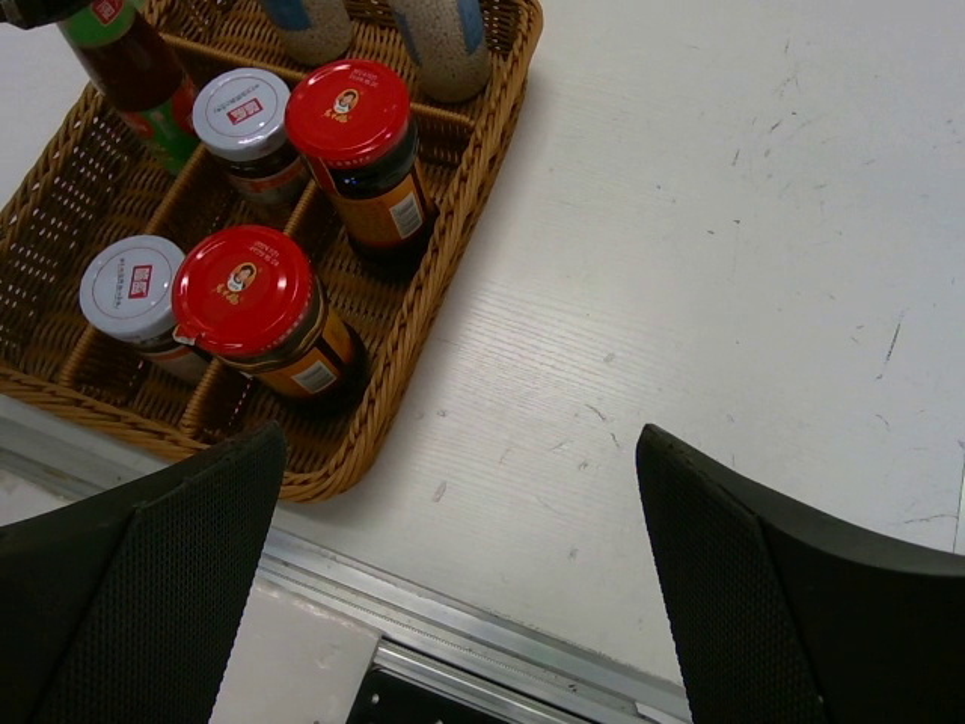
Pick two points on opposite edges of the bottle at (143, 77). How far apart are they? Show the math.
True size: about 5.0 cm
Endpoints: (111, 103), (174, 54)
Apparent size = sqrt((174 - 111)^2 + (103 - 54)^2) = 80 px
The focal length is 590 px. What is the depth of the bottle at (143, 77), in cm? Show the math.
Distance = focal length * true size / apparent size = 590 * 5.0 / 80 = 36.9 cm
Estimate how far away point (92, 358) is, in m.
0.364
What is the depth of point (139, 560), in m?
0.089
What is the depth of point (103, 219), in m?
0.445
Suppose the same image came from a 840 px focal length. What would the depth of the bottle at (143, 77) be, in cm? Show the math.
Distance = focal length * true size / apparent size = 840 * 5.0 / 80 = 52.5 cm
